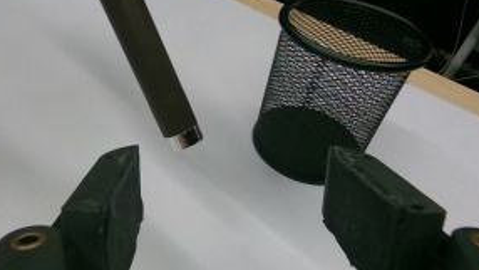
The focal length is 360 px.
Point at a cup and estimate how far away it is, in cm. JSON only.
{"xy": [305, 119], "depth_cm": 22.5}
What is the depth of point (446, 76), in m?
1.469
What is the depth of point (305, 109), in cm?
22.1
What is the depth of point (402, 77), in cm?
20.3
